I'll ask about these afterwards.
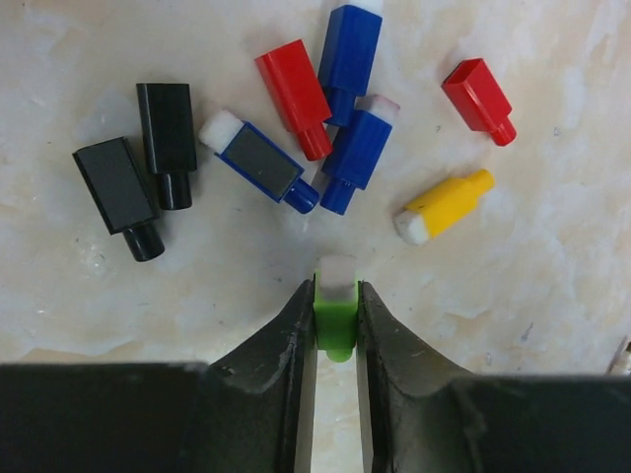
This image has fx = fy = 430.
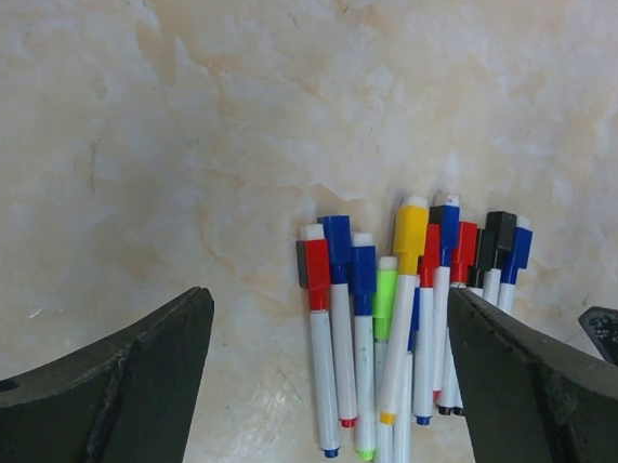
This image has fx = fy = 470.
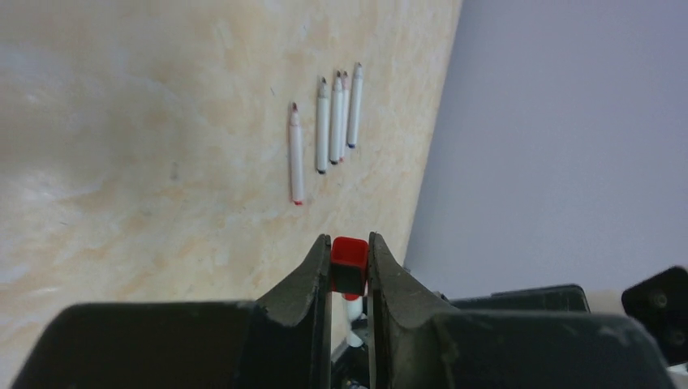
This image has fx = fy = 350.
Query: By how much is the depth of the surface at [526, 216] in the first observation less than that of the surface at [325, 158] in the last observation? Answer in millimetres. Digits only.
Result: 138
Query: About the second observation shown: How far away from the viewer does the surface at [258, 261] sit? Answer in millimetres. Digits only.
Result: 219
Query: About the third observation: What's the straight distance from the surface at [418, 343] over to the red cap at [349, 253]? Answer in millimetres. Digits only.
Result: 81
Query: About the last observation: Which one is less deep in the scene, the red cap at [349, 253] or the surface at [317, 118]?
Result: red cap at [349, 253]
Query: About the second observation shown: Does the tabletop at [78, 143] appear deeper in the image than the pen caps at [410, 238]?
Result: no
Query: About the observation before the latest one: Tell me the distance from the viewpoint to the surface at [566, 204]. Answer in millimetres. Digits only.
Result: 297
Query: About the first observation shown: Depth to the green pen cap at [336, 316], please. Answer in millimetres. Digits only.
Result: 119
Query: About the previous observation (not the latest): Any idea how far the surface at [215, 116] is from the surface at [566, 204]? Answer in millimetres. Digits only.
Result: 228
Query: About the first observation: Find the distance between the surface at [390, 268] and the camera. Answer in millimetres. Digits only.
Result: 165
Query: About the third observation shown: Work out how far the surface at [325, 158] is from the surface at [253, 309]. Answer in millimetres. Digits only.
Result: 292
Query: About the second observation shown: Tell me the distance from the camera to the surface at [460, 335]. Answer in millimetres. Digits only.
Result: 133
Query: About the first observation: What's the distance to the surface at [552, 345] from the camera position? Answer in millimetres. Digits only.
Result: 218
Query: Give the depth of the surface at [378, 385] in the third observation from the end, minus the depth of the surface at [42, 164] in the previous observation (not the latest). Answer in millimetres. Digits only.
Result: -116
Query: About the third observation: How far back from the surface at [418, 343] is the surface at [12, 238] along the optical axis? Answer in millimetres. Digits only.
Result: 90
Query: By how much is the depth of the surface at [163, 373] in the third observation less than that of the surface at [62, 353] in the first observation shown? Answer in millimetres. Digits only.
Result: 99
